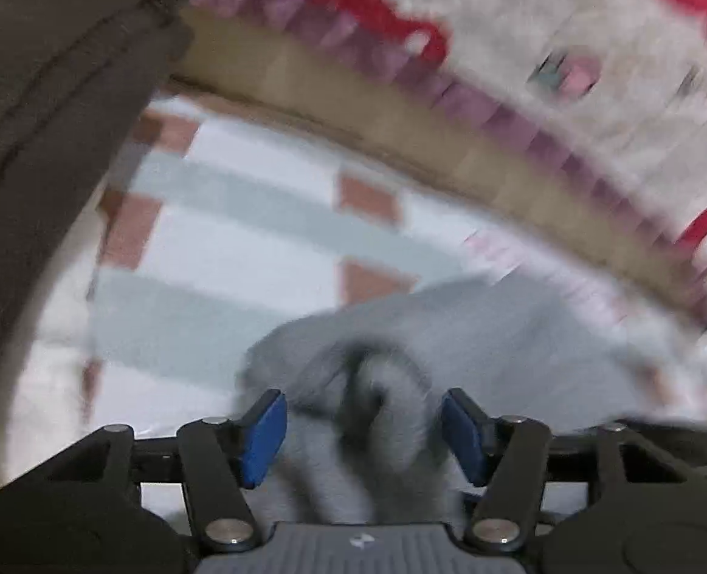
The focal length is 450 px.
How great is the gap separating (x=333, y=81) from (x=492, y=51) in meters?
0.17

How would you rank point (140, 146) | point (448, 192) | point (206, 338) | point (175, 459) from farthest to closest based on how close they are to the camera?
point (448, 192) → point (140, 146) → point (206, 338) → point (175, 459)

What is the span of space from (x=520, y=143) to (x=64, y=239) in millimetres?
470

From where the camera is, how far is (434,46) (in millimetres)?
406

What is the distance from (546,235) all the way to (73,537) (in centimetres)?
61.9

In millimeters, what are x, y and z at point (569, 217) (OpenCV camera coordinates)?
(289, -95, 559)

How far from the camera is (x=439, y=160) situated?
0.51 m

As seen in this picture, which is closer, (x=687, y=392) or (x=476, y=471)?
(x=476, y=471)

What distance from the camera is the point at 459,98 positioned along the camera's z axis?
0.45m

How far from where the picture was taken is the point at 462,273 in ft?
1.35

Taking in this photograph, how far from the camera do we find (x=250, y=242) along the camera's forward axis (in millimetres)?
307

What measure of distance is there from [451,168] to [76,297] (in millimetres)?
435

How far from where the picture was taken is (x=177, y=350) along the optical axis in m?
0.22

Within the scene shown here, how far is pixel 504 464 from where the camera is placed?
0.08 meters

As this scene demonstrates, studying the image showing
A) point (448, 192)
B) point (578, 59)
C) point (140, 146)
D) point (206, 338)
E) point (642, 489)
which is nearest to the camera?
point (642, 489)

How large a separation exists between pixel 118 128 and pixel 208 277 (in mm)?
106

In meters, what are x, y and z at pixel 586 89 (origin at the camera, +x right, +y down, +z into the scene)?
(0.264, -0.227, 0.435)

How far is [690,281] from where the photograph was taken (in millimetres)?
632

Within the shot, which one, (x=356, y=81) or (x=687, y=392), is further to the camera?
(x=687, y=392)

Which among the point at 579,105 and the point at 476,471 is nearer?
the point at 476,471

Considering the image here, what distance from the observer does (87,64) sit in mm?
172

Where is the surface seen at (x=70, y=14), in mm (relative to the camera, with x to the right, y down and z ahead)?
(-148, -144, 172)

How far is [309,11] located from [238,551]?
0.44 meters
